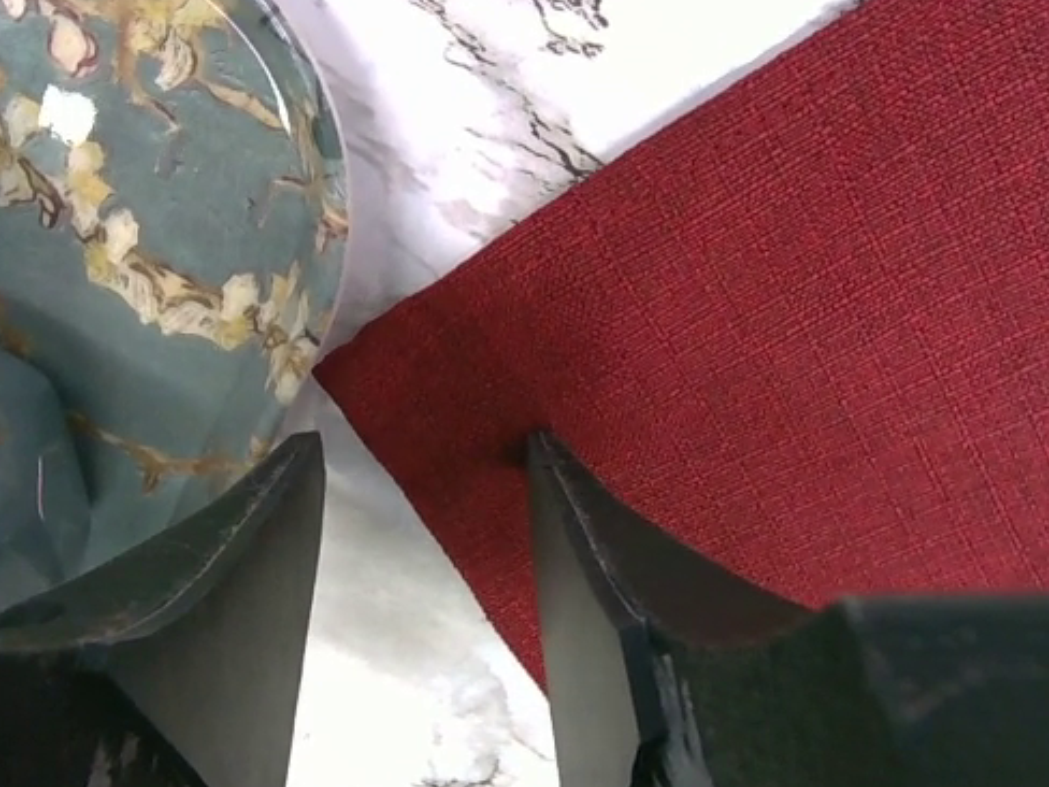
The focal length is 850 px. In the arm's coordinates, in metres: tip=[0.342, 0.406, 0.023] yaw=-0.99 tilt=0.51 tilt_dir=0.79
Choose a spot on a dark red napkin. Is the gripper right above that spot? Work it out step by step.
Dark red napkin: at (830, 325)
Going straight down, the gripper lands at: (426, 441)
Offset right in the picture ≈ 0.066 m
Offset up in the picture ≈ 0.025 m
Picture right, in the arm's axes = (cos(yaw), sin(yaw)) = (cos(-0.99), sin(-0.99)) = (0.549, -0.836)
Picture up, in the arm's axes = (-sin(yaw), cos(yaw)) = (0.836, 0.549)
Move = offset right × picture right + offset up × picture up = 0.066 × (0.549, -0.836) + 0.025 × (0.836, 0.549) = (0.057, -0.041) m
New position = tip + move = (0.342, 0.406) + (0.057, -0.041) = (0.399, 0.365) m
Length of the move = √(0.057² + (-0.041)²) = 0.070 m
Lined up (within 0.02 m)? 0.070 ≥ 0.02, so no
